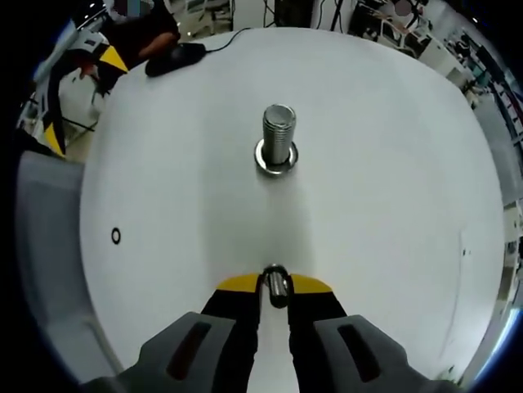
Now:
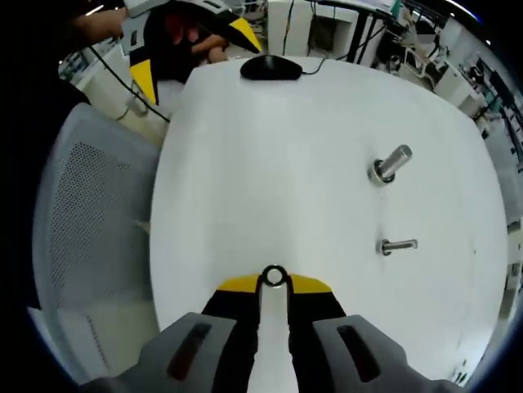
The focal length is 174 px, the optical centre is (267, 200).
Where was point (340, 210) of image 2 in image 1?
[217, 224]
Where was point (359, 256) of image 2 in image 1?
hidden
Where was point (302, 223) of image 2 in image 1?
[173, 242]
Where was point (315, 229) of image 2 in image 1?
[187, 249]
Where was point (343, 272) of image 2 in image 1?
hidden
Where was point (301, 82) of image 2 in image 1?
[205, 62]
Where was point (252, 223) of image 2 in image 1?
[134, 242]
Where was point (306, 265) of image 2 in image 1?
[183, 289]
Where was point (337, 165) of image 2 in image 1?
[220, 161]
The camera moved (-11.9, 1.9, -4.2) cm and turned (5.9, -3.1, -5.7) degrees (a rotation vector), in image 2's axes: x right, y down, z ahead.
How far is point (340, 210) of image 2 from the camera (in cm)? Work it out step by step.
Same point in image 1: (217, 224)
Lens distortion: small
With the camera's turn undone = (217, 224) rotated by (-5.9, 3.1, 5.7) degrees = (223, 237)
Parallax in x = 223 - 340 = -117 px
Pixels from centre = 223 - 267 = -44 px
Depth = (focal length * move right - pixels from centre * move ahead) / parallax = (174 * (-11.9) - (-44) * (-4.2)) / (-117) = (-2070.6 - 184.8) / (-117) = -2255.4 / (-117) = 19.3 cm
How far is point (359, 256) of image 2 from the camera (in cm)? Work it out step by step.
Same point in image 1: hidden, so can't triangulate
Estimated depth ≈ 16.7 cm
